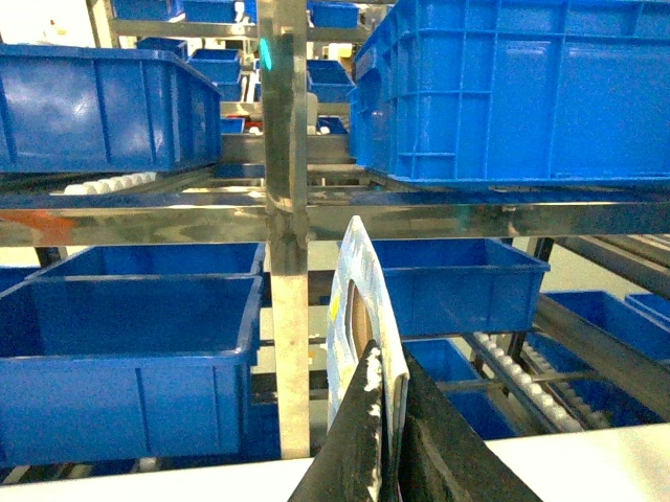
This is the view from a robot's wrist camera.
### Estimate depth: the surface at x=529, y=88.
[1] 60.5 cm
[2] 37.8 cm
2

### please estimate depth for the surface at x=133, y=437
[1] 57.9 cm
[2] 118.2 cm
1

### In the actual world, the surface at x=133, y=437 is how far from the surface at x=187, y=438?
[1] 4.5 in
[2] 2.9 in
2

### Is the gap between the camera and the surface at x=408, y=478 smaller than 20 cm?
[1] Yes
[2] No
1

